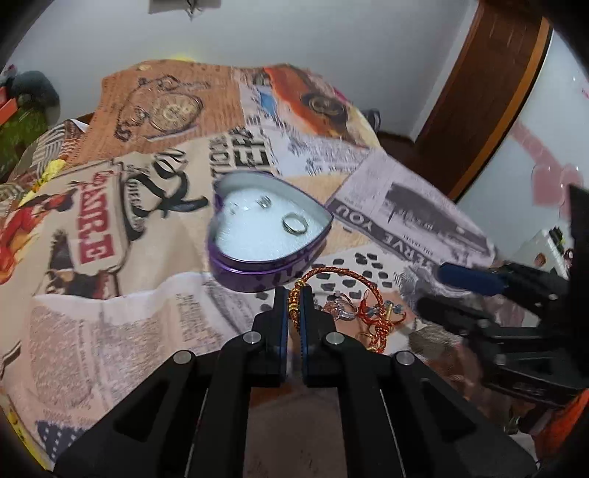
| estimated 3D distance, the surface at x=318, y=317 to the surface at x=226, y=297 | 0.076 m |
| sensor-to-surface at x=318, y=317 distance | 0.095 m |
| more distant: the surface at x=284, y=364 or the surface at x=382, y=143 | The surface at x=382, y=143 |
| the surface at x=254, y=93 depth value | 0.488 m |
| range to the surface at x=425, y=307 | 0.123 m |
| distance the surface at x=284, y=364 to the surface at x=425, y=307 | 0.102 m |
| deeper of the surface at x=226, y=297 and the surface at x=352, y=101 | The surface at x=352, y=101 |
